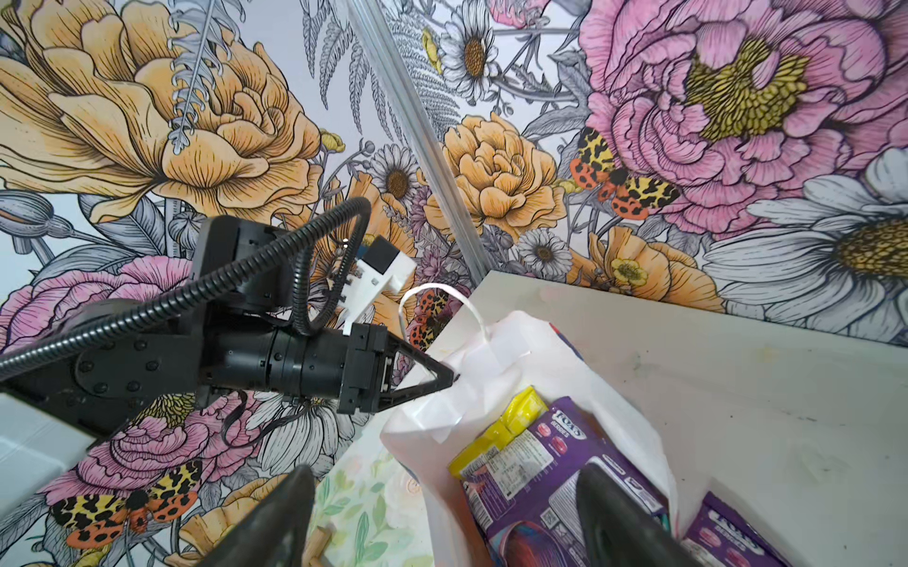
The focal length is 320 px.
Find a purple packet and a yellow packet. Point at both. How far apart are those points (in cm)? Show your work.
Purple packet: pixel (723, 542), depth ≈ 31.0 cm
Yellow packet: pixel (525, 410), depth ≈ 36.6 cm
Offset in the image plane ≈ 20.8 cm
Depth offset = 36.6 - 31.0 = 5.6 cm
Total distance = √(offset in the image plane² + depth offset²) = √(20.8² + 5.6²) = 21.5 cm
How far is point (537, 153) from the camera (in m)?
0.528
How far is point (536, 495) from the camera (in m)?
0.297
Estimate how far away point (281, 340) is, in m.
0.250
